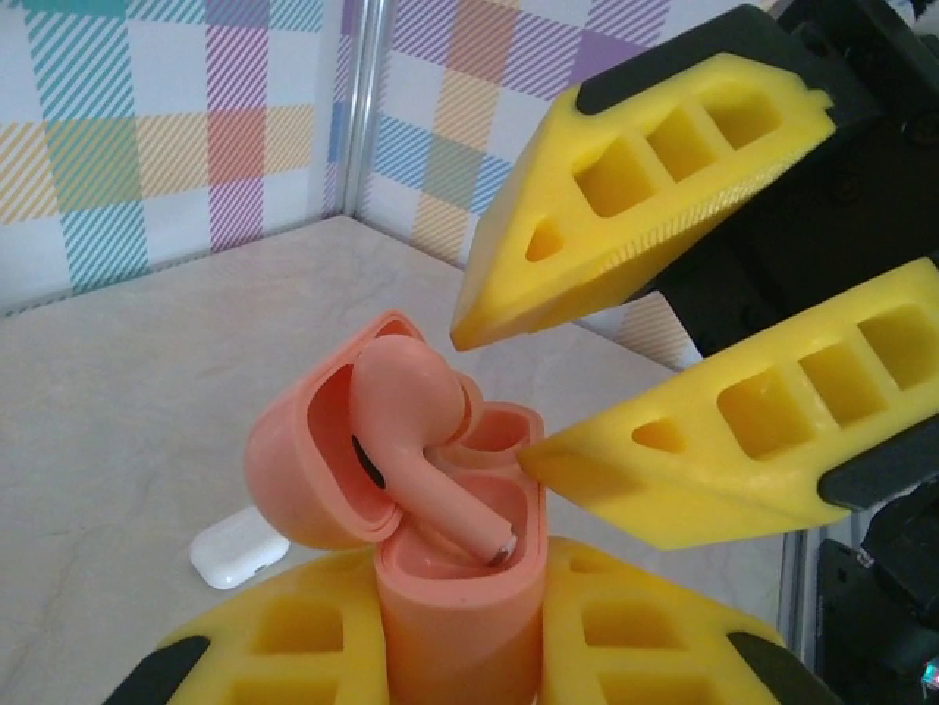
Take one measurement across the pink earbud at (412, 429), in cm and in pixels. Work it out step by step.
Real span ~ 2.7 cm
Edge pixels: (380, 337), (452, 540)
Span in pixels = sqrt((452 - 380)**2 + (540 - 337)**2) = 215 px
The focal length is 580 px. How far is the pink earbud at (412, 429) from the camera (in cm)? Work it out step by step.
Distance from the camera = focal length * real span / span in pixels = 580 * 2.7 / 215 = 7.3 cm
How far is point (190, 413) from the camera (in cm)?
48.8
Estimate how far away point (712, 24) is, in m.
0.089
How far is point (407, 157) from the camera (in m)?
0.860
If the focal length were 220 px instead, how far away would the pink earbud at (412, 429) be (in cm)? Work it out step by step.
Distance from the camera = focal length * real span / span in pixels = 220 * 2.7 / 215 = 2.8 cm
